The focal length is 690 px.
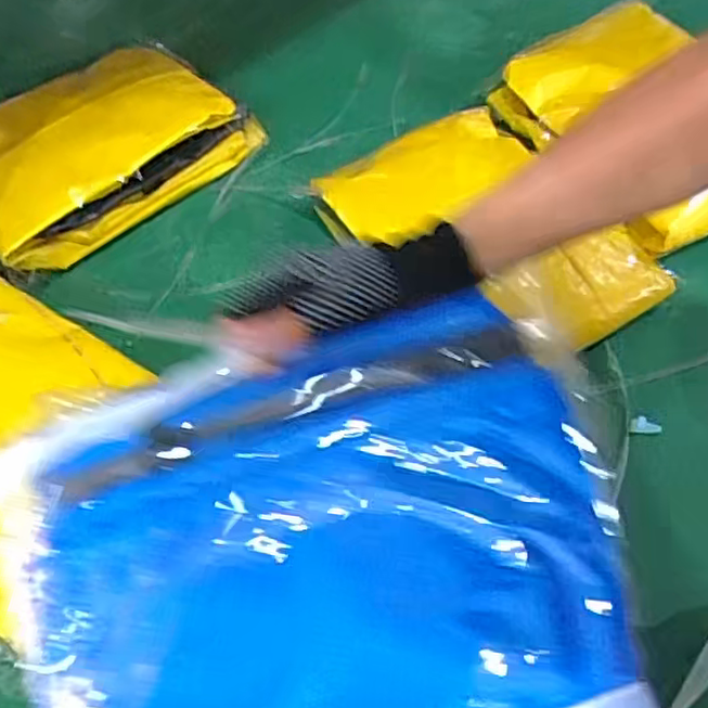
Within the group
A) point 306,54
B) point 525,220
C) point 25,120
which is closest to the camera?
point 525,220

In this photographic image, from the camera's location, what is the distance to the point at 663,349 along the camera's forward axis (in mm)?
672

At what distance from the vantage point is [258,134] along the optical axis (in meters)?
0.851

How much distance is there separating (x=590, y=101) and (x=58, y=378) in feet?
2.081

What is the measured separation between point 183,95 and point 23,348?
377mm

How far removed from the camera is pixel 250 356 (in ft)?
1.048

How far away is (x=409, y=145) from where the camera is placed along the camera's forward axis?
74.2 cm

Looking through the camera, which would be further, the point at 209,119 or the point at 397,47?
the point at 397,47

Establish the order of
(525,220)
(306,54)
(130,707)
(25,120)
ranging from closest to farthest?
1. (130,707)
2. (525,220)
3. (25,120)
4. (306,54)

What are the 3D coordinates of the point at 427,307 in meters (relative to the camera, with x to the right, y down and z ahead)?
(0.033, -0.021, 0.310)

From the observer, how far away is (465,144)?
757 millimetres

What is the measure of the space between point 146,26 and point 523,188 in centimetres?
86.8

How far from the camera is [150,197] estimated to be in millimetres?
830

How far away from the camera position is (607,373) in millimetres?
664

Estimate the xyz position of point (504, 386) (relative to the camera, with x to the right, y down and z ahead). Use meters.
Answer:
(0.060, 0.013, 0.274)

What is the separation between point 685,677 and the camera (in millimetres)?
538

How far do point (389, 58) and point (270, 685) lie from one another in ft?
2.858

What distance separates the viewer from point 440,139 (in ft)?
2.473

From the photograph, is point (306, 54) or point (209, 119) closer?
point (209, 119)

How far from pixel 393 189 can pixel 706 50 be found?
1.352ft

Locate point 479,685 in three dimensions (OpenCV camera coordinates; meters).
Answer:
(0.045, 0.117, 0.245)

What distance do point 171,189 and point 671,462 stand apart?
2.067 ft

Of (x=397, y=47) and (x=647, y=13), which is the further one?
(x=397, y=47)
